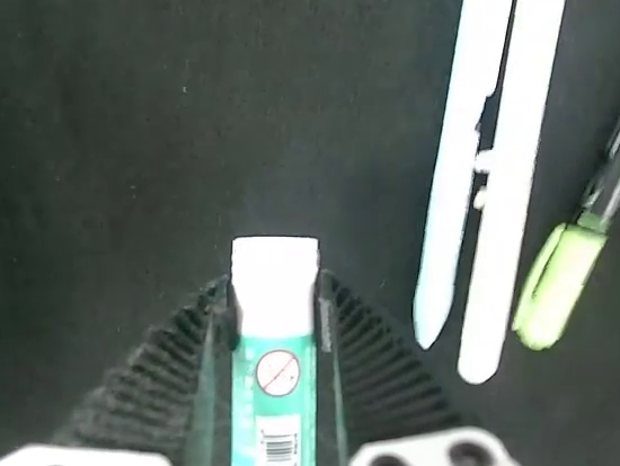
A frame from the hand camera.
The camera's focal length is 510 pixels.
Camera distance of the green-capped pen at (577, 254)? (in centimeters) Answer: 16.8
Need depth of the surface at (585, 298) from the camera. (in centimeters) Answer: 18.0
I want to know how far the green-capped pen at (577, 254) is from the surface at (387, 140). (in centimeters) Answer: 7.4
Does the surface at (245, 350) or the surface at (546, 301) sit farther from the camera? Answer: surface at (546, 301)
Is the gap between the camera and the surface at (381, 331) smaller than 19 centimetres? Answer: yep
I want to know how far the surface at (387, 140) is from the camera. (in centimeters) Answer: 16.2
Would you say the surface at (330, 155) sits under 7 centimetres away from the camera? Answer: nope
